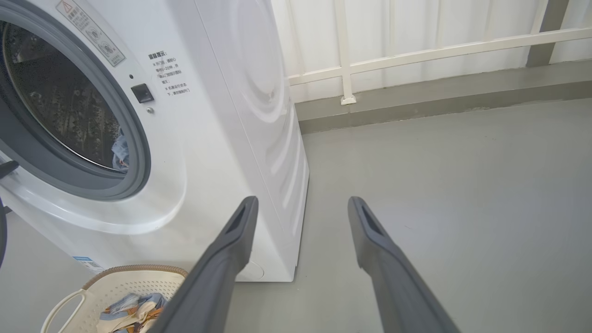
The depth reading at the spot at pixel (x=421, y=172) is 66.3 centimetres.
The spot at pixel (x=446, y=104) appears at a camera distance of 84.9 centimetres.
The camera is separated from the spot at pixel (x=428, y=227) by 51.7 centimetres.
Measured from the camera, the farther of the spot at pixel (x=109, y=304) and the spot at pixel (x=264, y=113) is the spot at pixel (x=109, y=304).
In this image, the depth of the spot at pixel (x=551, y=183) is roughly 52.1 centimetres.
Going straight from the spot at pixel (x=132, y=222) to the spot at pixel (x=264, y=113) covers 33.4 centimetres.
